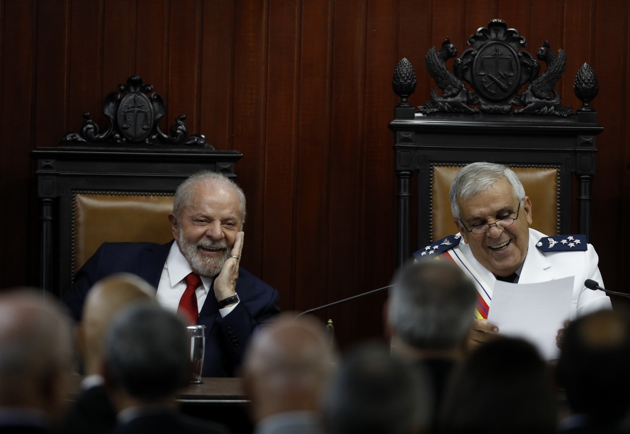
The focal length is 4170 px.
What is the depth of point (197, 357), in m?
11.566
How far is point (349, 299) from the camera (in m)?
11.994
